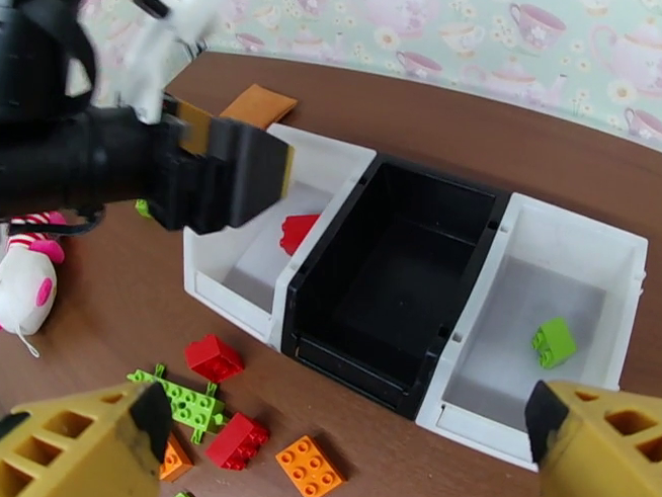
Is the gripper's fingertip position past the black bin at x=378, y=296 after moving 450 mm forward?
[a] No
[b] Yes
[b]
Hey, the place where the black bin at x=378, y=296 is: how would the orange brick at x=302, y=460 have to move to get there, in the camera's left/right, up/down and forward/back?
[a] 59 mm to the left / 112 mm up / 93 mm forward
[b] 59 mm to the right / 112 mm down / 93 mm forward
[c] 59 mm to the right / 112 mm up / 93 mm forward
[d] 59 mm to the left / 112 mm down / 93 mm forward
[c]
